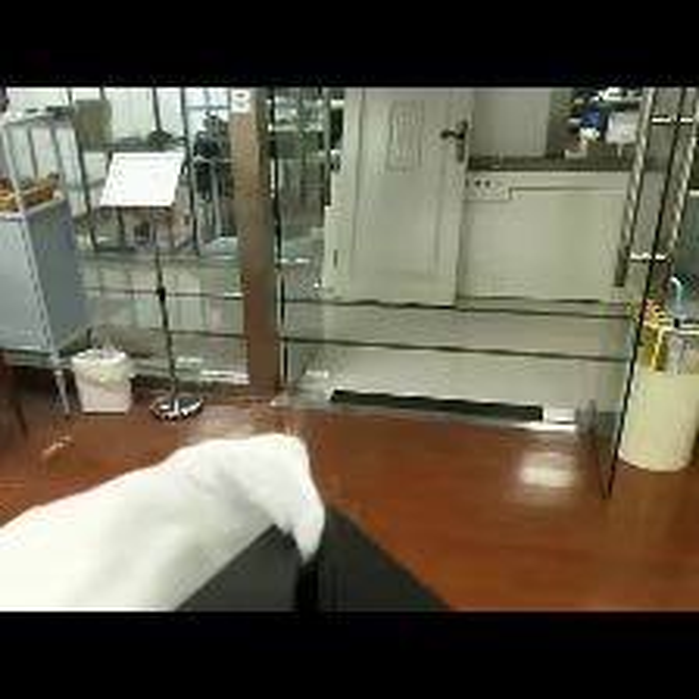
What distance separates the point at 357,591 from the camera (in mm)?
140

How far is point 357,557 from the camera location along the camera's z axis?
0.515ft
